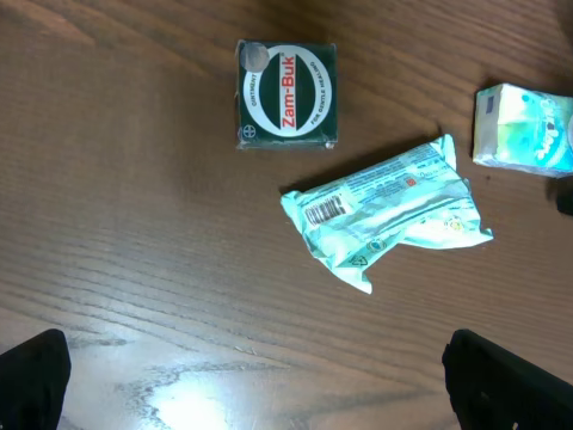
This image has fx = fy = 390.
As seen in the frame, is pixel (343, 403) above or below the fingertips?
below
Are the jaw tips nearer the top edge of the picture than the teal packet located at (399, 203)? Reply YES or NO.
NO
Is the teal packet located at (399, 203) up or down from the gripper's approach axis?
down
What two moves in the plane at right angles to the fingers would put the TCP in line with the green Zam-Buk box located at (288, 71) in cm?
right: 2.0 cm and up: 4.7 cm
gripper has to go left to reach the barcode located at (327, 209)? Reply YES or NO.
NO
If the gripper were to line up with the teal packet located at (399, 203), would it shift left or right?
right
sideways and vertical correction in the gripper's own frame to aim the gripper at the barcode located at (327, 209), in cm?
right: 4.6 cm and down: 3.2 cm
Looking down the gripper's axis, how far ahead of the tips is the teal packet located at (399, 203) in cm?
14.8 cm
